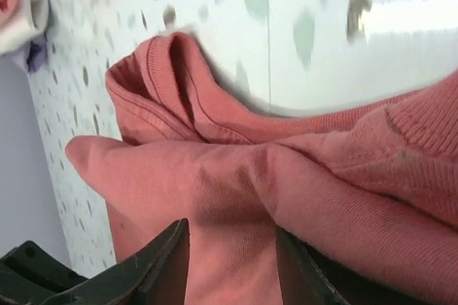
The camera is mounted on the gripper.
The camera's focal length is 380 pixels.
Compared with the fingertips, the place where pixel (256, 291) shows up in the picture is lower.
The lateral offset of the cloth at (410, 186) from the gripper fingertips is 2 in right.
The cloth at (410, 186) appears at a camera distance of 4 in.
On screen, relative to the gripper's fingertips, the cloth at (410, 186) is higher.
